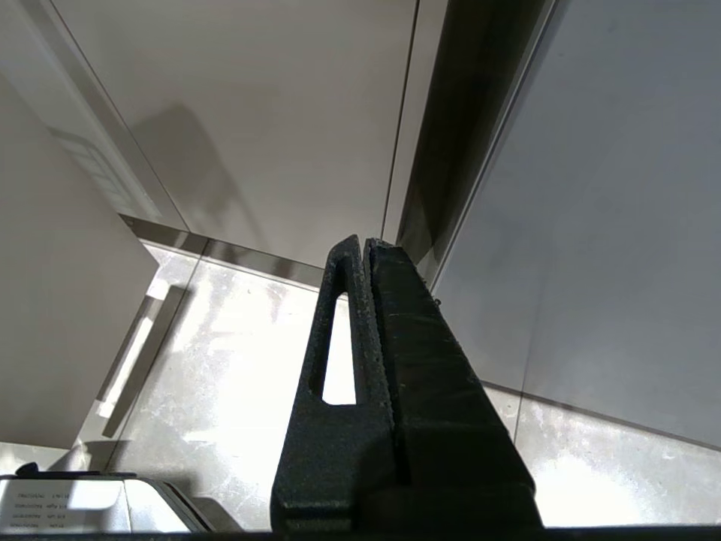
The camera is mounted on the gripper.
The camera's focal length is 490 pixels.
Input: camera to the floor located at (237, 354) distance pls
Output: Roughly 0.811 metres from the viewpoint.
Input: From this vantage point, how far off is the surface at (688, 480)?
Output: Looks like 0.748 metres.
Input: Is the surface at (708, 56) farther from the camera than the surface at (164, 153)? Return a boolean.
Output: false
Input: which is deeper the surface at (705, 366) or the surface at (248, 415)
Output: It's the surface at (248, 415).
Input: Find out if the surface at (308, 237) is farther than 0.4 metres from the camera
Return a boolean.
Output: true
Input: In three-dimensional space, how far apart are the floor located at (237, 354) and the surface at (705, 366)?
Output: Approximately 0.638 metres.
